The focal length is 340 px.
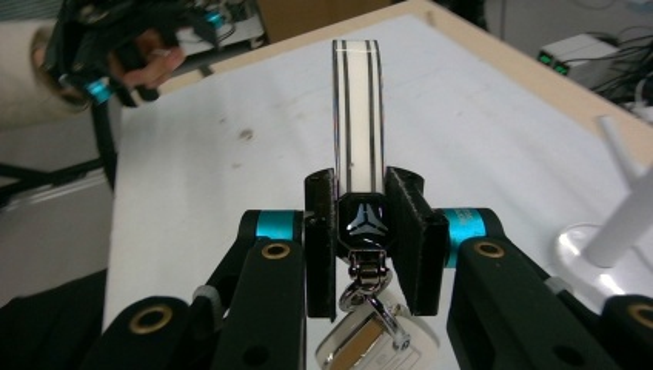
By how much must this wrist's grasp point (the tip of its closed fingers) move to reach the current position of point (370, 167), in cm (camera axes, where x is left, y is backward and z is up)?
(-0.7, -0.6, 1.3)

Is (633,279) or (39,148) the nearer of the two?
(633,279)

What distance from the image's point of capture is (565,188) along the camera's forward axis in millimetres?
304

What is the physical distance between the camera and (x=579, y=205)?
0.954ft

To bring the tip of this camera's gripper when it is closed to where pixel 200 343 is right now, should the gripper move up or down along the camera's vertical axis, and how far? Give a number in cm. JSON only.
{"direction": "down", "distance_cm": 2.2}

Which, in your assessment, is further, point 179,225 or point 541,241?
point 179,225

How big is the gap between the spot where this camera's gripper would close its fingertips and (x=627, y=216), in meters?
0.207

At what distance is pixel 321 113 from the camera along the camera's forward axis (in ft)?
1.432

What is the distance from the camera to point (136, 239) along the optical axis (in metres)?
0.345

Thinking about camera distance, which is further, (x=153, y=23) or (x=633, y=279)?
(x=153, y=23)

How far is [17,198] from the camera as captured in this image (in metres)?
1.295

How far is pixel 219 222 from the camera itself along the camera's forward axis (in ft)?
1.125

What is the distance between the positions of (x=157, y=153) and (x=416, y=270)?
43.2cm

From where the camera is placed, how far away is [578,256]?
0.249 meters

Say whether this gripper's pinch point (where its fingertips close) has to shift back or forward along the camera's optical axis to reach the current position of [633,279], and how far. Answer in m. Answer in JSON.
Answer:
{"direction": "forward", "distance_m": 0.121}

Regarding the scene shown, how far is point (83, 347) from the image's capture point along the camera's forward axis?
0.383 m

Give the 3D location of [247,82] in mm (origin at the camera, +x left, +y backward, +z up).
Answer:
(122, -518, 158)

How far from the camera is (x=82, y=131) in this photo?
152.4 cm

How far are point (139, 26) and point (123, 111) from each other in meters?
0.270

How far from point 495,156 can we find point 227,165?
29.7 cm

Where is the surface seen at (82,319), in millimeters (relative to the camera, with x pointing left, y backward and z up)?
(289, -394, -161)

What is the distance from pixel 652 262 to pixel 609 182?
89 mm

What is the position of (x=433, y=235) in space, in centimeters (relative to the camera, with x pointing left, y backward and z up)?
(-2.5, -7.8, -1.2)

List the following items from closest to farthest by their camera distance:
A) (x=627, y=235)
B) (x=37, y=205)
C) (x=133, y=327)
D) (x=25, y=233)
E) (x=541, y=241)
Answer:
(x=133, y=327) < (x=627, y=235) < (x=541, y=241) < (x=25, y=233) < (x=37, y=205)

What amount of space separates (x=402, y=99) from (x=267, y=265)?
1.312ft

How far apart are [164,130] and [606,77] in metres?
1.588

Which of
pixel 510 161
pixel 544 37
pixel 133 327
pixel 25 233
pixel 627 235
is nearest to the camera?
pixel 133 327
